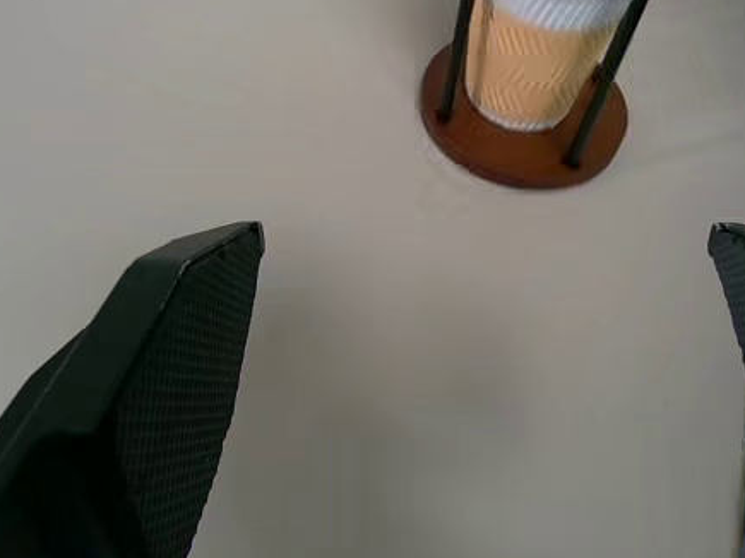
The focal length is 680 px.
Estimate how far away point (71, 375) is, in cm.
6.3
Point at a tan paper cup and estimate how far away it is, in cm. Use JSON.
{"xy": [538, 38], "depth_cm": 27.2}
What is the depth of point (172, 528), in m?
0.070
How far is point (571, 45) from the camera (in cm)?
27.3
